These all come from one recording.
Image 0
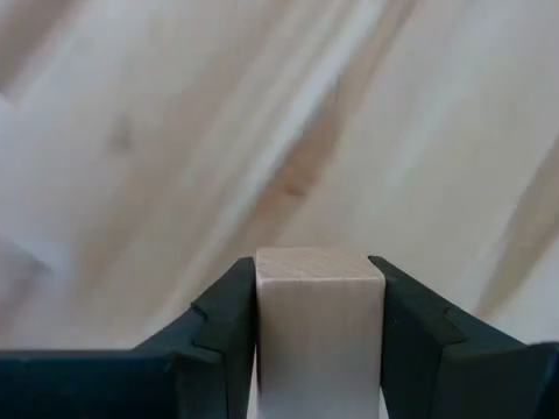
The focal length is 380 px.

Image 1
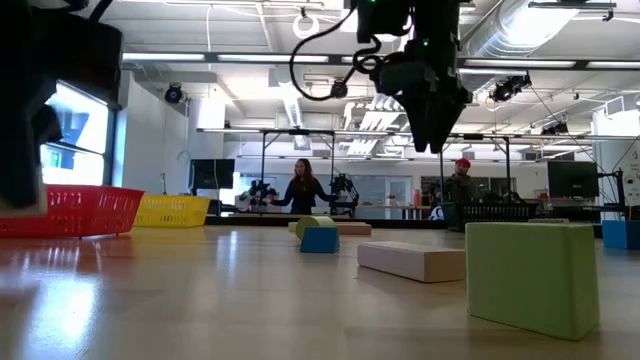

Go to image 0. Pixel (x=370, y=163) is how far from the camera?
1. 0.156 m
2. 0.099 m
1.
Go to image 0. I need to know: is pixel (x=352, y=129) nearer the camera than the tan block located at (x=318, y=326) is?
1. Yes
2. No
2.
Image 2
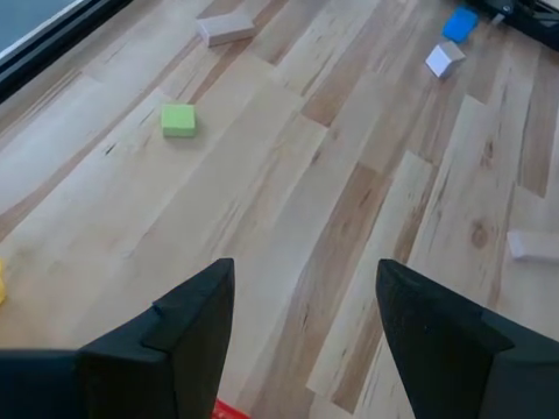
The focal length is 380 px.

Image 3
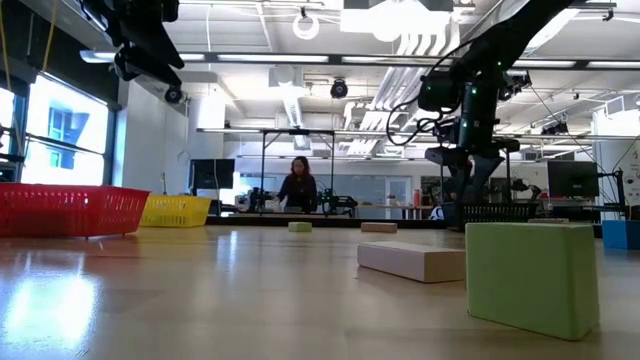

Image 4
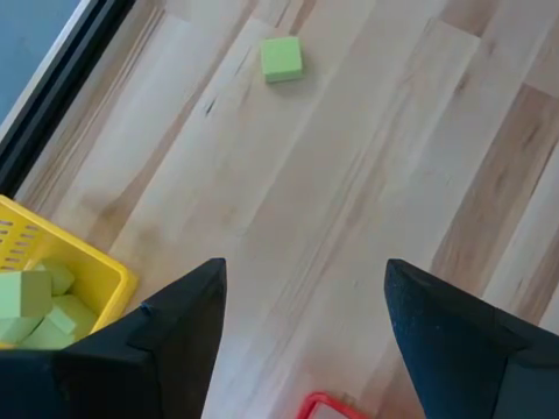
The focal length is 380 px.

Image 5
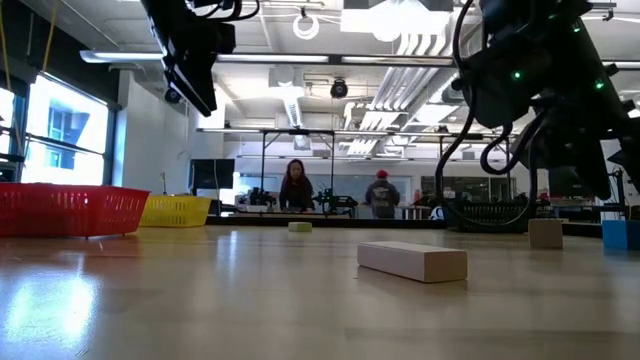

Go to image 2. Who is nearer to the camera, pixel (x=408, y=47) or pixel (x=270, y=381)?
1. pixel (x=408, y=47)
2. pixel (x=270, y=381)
2.
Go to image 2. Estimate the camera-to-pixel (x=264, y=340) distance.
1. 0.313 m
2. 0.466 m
1.
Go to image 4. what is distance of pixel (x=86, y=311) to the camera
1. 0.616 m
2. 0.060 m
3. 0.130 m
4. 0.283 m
4.
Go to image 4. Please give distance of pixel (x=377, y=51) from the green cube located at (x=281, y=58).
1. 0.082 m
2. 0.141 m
1.
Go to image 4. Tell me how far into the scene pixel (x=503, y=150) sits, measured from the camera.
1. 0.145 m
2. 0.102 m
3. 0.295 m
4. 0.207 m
3.
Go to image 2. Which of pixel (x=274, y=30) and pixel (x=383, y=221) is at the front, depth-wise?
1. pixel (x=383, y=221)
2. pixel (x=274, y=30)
1.
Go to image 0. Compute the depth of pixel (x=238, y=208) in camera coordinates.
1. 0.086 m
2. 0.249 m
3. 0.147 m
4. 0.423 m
3.
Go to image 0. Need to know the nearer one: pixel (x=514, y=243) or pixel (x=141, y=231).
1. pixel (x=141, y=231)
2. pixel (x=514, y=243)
1.
